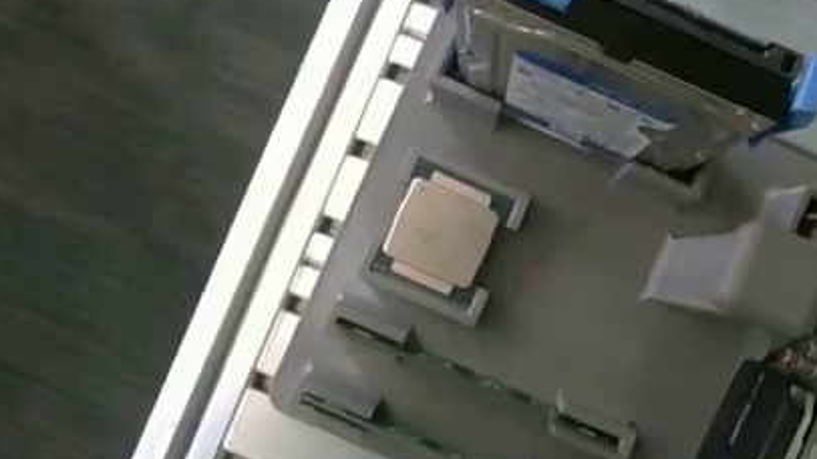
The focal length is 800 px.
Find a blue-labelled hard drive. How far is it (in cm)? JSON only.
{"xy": [618, 87], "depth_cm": 25.2}
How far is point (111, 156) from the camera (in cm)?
120.3
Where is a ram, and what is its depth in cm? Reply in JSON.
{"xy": [477, 381], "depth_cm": 35.9}
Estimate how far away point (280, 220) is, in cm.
38.5
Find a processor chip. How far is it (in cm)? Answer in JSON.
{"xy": [449, 234], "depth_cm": 35.6}
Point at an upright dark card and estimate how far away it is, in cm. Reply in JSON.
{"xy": [749, 449], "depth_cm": 30.6}
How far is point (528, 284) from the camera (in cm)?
36.9
